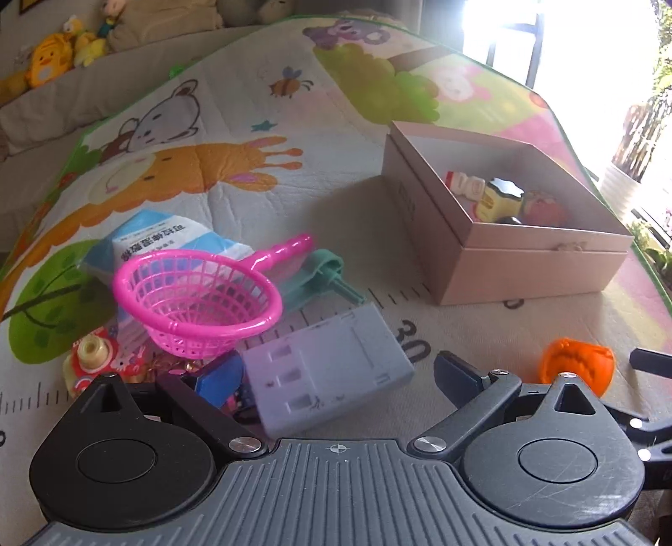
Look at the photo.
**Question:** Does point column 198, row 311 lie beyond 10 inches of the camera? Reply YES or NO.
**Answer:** NO

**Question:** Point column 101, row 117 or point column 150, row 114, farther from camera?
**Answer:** Point column 101, row 117

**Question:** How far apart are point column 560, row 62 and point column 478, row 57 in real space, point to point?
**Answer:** 46.2 inches

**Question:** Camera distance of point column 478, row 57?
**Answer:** 101.6 inches

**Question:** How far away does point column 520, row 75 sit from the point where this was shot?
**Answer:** 83.4 inches

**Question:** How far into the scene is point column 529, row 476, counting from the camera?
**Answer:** 1.7 inches

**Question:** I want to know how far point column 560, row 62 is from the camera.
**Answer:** 64.6 inches

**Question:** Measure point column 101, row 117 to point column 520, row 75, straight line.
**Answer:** 125.9 inches

